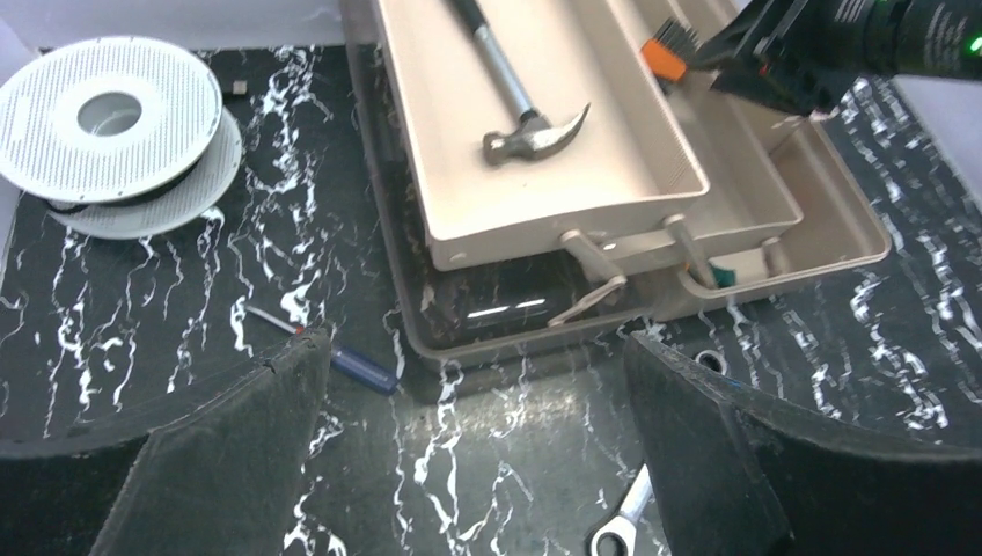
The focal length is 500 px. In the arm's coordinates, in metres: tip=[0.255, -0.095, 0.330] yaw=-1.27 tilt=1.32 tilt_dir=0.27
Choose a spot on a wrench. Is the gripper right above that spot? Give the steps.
Wrench: at (618, 529)
Where the gripper would land: (432, 459)
Error right in the image ~ 0.158 m
Error up in the image ~ -0.055 m
Image right, in the arm's axes = (cos(yaw), sin(yaw)) = (cos(-1.27), sin(-1.27)) = (0.296, -0.955)
Image up, in the arm's axes = (-sin(yaw), cos(yaw)) = (0.955, 0.296)
Move = error right * image right + error up * image up = 0.158 * (0.296, -0.955) + (-0.055) * (0.955, 0.296) = (-0.006, -0.167) m
Target = tip + move = (0.255, -0.095) + (-0.006, -0.167) = (0.249, -0.262) m
Distance to move = sqrt((-0.006)**2 + (-0.167)**2) = 0.167 m
Lined up (within 0.02 m)? 0.167 >= 0.02, so no
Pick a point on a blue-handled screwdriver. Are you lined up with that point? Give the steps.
Blue-handled screwdriver: at (349, 361)
Where the gripper would land: (432, 459)
Error right in the image ~ -0.080 m
Error up in the image ~ 0.082 m
Image right, in the arm's axes = (cos(yaw), sin(yaw)) = (cos(-1.27), sin(-1.27)) = (0.296, -0.955)
Image up, in the arm's axes = (-sin(yaw), cos(yaw)) = (0.955, 0.296)
Move = error right * image right + error up * image up = -0.080 * (0.296, -0.955) + 0.082 * (0.955, 0.296) = (0.055, 0.101) m
Target = tip + move = (0.255, -0.095) + (0.055, 0.101) = (0.310, 0.006) m
Distance to move = sqrt(0.055**2 + 0.101**2) = 0.115 m
Lined up (within 0.02 m)? 0.115 >= 0.02, so no
